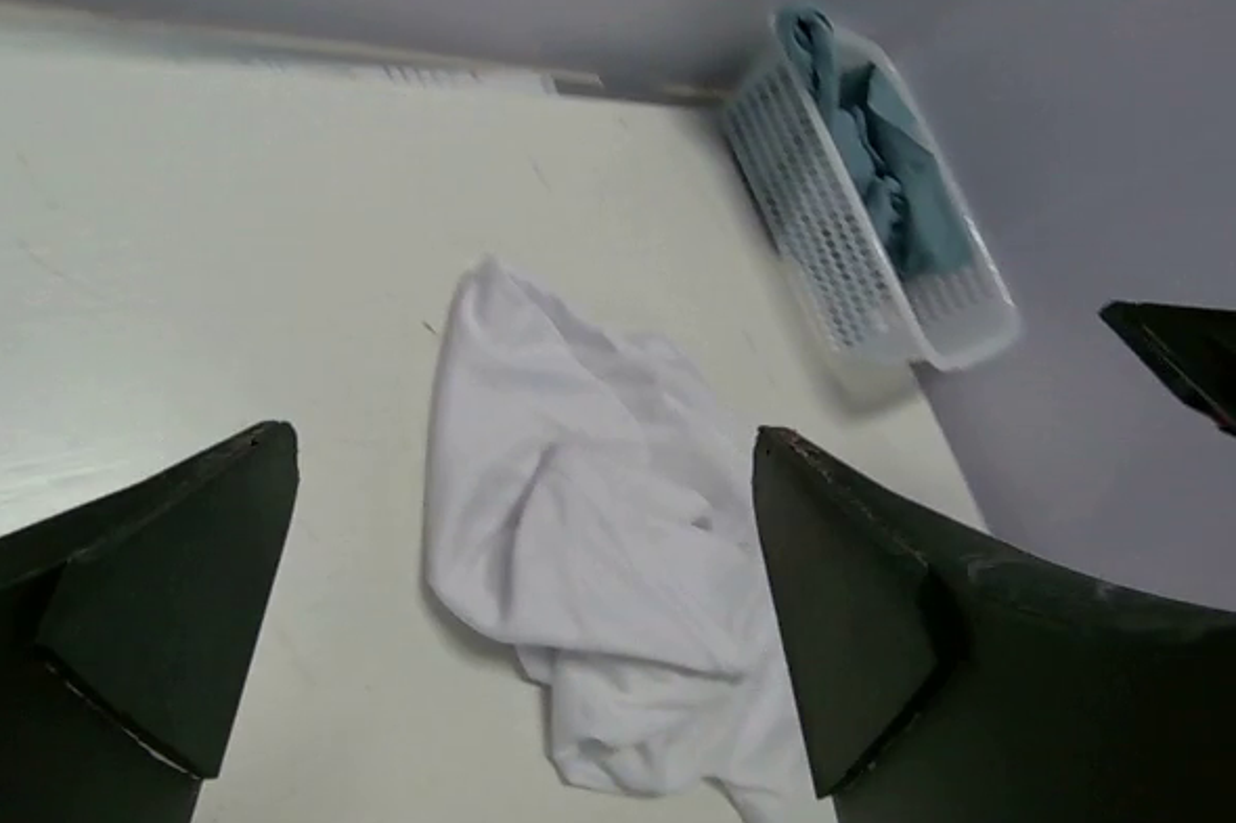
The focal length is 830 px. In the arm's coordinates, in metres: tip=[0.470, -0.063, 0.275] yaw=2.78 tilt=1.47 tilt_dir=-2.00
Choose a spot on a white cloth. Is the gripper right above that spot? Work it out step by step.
White cloth: at (591, 528)
Where the gripper would land: (144, 663)
Offset right in the image ≈ 0.203 m
Offset up in the image ≈ 0.093 m
Image right, in the arm's axes = (cos(yaw), sin(yaw)) = (cos(2.78), sin(2.78)) = (-0.935, 0.354)
Image up, in the arm's axes = (-sin(yaw), cos(yaw)) = (-0.354, -0.935)
Move = offset right · image right + offset up · image up = 0.203 · (-0.935, 0.354) + 0.093 · (-0.354, -0.935) = (-0.223, -0.015) m
Target = tip + move = (0.470, -0.063) + (-0.223, -0.015) = (0.247, -0.078) m
Distance to move = √((-0.223)² + (-0.015)²) = 0.224 m
Lined up (within 0.02 m)? 0.224 ≥ 0.02, so no
